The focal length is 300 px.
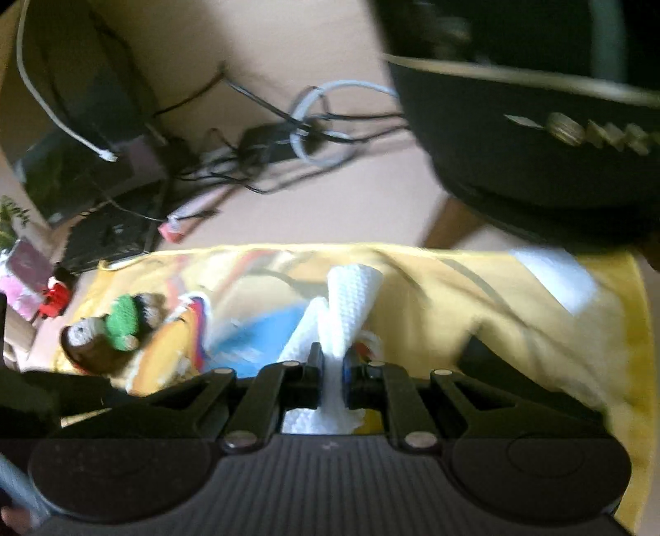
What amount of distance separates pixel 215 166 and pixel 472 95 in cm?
39.6

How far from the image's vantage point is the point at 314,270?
25.0 cm

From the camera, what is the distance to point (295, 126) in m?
0.28

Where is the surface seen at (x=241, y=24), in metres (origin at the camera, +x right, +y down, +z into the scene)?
(-0.108, -0.317, 0.274)

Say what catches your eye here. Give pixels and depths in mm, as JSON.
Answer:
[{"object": "white embossed tissue", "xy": [351, 301], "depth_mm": 149}]

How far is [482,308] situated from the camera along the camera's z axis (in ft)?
0.58

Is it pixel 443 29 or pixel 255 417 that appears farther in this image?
pixel 443 29

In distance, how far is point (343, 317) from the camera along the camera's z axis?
0.14 m

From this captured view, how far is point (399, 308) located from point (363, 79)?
11.14 inches

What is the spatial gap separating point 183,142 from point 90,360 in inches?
15.01

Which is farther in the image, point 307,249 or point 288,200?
point 288,200

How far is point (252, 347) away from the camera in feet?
0.74

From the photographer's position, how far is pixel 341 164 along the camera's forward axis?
0.34 metres

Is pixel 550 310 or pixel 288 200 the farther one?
pixel 288 200

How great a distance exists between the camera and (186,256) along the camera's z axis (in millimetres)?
342

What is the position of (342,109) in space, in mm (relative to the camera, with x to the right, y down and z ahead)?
(18, -219, 357)

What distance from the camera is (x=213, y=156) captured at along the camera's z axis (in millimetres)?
442

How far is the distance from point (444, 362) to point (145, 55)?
0.53 metres
